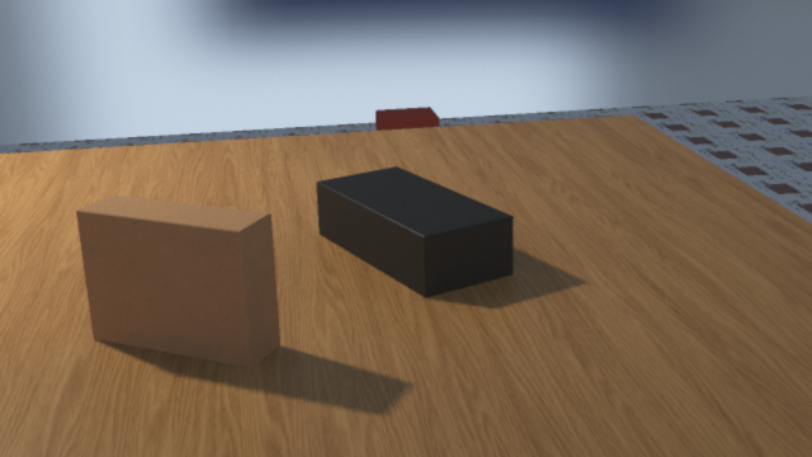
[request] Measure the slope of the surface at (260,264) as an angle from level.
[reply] Approximately 90 degrees
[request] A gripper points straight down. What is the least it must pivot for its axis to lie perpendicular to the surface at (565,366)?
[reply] Approximately 0 degrees
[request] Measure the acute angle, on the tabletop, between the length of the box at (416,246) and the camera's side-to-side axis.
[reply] Approximately 59 degrees
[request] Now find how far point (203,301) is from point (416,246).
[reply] Approximately 192 mm
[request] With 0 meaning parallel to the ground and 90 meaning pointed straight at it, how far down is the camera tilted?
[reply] Approximately 19 degrees
